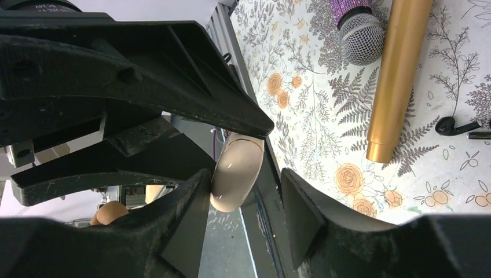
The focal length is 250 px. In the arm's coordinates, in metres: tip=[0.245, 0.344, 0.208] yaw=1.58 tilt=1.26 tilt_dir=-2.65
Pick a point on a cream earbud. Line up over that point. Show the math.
Cream earbud: pixel (239, 163)
Going straight down, the gripper lands at: (246, 172)
Offset right in the picture ~ 0.013 m, after correcting for the viewing angle (in raw pixels, the point is left of the landing spot)
Offset up in the picture ~ 0.005 m
Picture right, in the arm's axes = (cos(yaw), sin(yaw)) = (cos(1.58), sin(1.58)) = (-0.009, 1.000)
Picture up, in the arm's axes = (-sin(yaw), cos(yaw)) = (-1.000, -0.009)
Move = offset right * picture right + offset up * picture up = 0.013 * (-0.009, 1.000) + 0.005 * (-1.000, -0.009) = (-0.005, 0.013) m
Goal = tip + move = (0.245, 0.344) + (-0.005, 0.013) = (0.240, 0.357) m
Distance to move = sqrt((-0.005)**2 + 0.013**2) = 0.014 m
Lined up before moving (within 0.02 m)? 0.014 < 0.02, so yes
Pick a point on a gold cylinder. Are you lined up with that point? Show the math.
Gold cylinder: pixel (392, 108)
Going straight down, the gripper lands at: (246, 172)
Offset right in the picture ~ 0.006 m
Offset up in the picture ~ 0.065 m
Picture right, in the arm's axes = (cos(yaw), sin(yaw)) = (cos(1.58), sin(1.58)) = (-0.009, 1.000)
Picture up, in the arm's axes = (-sin(yaw), cos(yaw)) = (-1.000, -0.009)
Move = offset right * picture right + offset up * picture up = 0.006 * (-0.009, 1.000) + 0.065 * (-1.000, -0.009) = (-0.065, 0.005) m
Goal = tip + move = (0.245, 0.344) + (-0.065, 0.005) = (0.180, 0.349) m
Distance to move = sqrt((-0.065)**2 + 0.005**2) = 0.065 m
Lined up (within 0.02 m)? 0.065 >= 0.02, so no
